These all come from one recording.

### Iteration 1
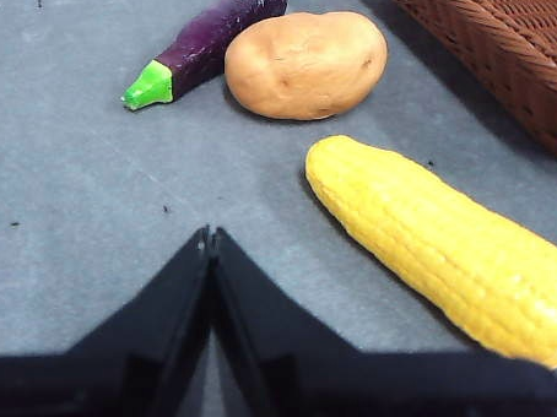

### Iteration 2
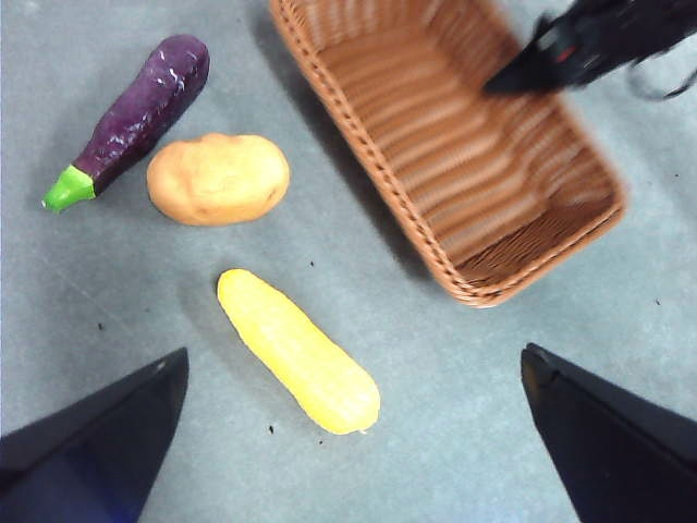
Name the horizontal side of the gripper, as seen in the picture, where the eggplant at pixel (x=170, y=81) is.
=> Left
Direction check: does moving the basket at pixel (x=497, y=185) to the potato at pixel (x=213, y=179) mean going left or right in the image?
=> Left
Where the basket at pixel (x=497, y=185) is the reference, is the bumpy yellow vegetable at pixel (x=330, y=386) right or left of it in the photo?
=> Left
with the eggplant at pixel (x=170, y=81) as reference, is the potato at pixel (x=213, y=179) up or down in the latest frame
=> Down
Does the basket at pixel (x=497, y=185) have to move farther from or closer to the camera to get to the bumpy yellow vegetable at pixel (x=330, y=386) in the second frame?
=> Closer
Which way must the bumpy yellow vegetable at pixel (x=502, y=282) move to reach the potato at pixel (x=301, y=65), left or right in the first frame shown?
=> Left
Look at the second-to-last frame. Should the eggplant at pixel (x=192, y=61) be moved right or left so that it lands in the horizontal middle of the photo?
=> Right
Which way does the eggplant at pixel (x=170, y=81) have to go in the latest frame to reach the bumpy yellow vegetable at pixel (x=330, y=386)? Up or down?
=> Down
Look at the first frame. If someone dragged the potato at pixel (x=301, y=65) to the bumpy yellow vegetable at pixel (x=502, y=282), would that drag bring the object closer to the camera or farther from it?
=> Closer
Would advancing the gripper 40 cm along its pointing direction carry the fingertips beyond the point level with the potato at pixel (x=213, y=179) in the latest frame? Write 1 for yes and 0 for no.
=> 1
